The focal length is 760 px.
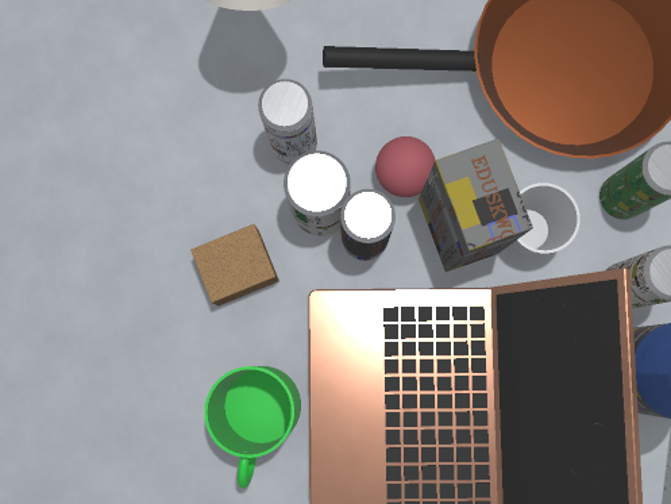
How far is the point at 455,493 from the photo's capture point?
2.660 ft

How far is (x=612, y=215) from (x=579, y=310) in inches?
7.19

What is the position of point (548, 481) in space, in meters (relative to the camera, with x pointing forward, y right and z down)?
(0.743, 0.210, 0.226)

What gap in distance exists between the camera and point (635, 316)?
2.779 feet

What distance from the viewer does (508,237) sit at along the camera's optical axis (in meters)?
0.694

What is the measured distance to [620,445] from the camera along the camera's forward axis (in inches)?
26.35

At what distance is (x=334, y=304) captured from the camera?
84.2 cm

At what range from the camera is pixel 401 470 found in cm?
81.5

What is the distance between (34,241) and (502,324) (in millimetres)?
532

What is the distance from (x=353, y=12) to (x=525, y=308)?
1.307ft

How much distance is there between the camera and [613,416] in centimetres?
67.8

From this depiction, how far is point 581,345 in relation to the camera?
28.26 inches

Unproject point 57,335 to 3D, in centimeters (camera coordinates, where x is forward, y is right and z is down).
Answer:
(85.4, -31.1, 9.4)

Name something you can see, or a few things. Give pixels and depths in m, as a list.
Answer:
- pan (569, 54): 0.888 m
- can (366, 223): 0.731 m
- cup (548, 219): 0.852 m

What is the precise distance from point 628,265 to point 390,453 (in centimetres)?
31.6
